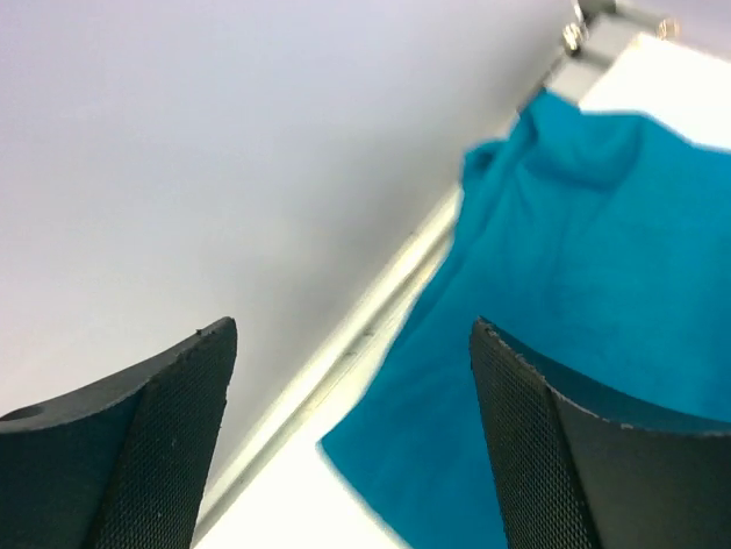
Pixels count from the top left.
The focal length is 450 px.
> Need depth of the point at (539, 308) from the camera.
Approx. 0.21 m.
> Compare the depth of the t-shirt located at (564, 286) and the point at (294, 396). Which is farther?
The point at (294, 396).
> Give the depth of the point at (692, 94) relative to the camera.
Approx. 0.20 m.
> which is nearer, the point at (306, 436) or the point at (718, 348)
The point at (718, 348).
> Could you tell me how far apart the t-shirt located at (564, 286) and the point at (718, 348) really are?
Approx. 0.06 m.
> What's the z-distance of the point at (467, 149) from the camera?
Approx. 0.27 m.
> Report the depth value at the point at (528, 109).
Approx. 0.25 m.
